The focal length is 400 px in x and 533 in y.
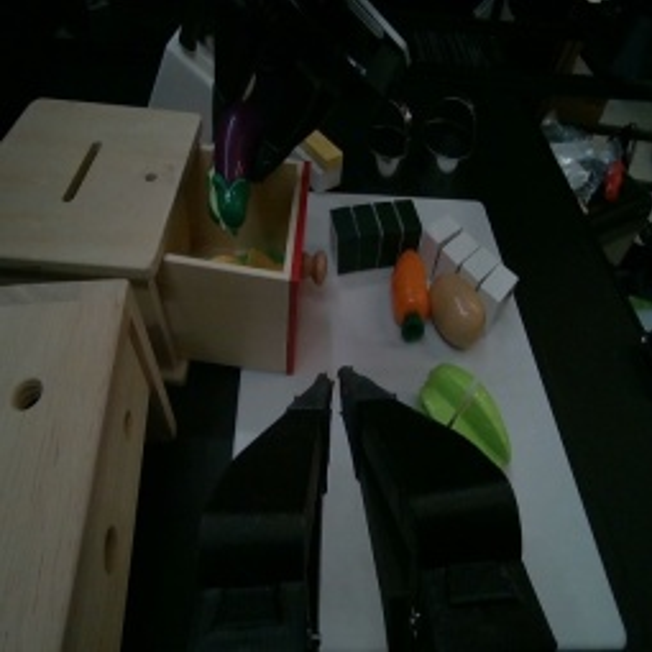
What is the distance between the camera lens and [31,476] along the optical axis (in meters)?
0.185

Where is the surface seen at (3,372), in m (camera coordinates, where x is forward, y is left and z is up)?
(0.208, 0.168, -0.018)

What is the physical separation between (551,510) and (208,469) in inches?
10.60

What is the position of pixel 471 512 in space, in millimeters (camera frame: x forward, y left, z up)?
(64, -23, -22)

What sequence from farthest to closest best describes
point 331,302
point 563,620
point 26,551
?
point 331,302 > point 563,620 > point 26,551

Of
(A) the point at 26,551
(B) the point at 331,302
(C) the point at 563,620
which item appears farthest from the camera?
(B) the point at 331,302

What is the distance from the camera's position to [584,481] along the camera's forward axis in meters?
0.325

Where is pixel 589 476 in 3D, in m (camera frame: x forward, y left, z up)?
(0.328, -0.219, -0.094)

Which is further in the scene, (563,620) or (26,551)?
(563,620)

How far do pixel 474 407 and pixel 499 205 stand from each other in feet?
0.877

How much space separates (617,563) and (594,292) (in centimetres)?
22.5

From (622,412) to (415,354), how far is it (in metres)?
0.192

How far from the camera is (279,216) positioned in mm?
384

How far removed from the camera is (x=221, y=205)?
0.269 m

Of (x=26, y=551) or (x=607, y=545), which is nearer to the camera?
(x=26, y=551)

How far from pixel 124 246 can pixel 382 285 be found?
24.3cm

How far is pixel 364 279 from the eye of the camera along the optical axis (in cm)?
41.7

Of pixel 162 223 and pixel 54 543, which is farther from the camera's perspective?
pixel 162 223

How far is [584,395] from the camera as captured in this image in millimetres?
367

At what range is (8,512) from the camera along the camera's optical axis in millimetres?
177

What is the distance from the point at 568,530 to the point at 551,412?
7.9cm

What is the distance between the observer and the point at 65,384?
0.678 feet

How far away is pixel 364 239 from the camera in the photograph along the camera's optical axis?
39.6 cm
